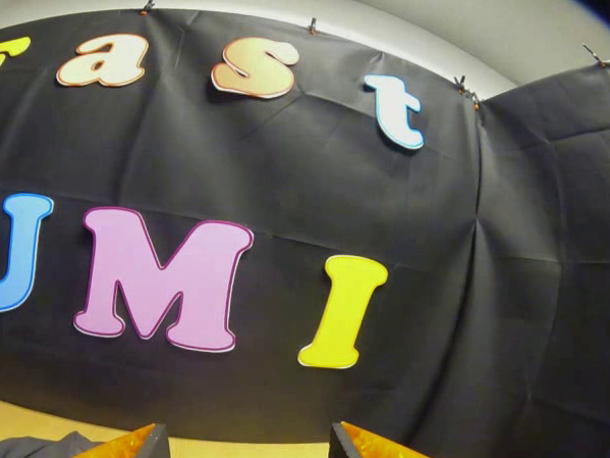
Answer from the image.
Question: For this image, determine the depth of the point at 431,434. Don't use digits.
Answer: sixty-nine centimetres

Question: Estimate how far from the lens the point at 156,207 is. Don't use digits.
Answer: sixty-three centimetres

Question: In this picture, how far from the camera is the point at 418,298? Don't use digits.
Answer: eighty-two centimetres

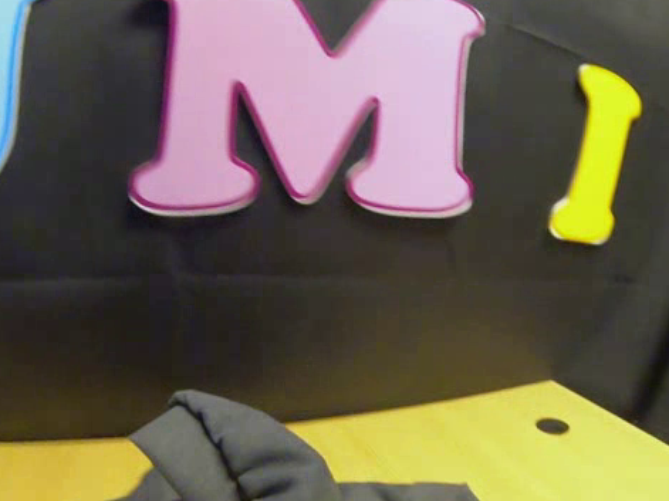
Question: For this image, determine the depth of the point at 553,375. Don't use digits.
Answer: sixty-eight centimetres

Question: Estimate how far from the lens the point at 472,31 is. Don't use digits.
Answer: forty-four centimetres

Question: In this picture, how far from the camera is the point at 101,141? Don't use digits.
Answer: thirty-six centimetres

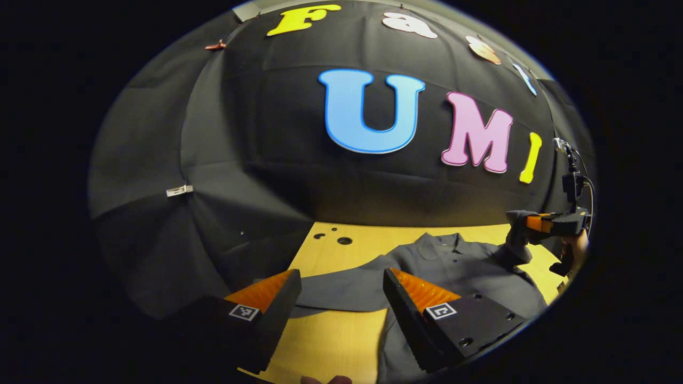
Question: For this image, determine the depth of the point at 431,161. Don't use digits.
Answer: fifty-one centimetres

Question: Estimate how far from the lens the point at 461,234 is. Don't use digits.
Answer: fifty-nine centimetres

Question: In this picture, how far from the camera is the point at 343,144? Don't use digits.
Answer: fifty centimetres

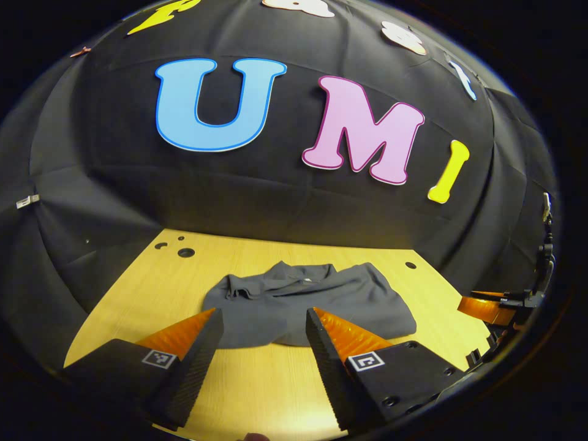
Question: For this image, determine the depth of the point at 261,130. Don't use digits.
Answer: forty-four centimetres

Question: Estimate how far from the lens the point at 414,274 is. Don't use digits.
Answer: sixty-three centimetres

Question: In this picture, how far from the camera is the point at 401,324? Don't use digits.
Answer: thirty-seven centimetres

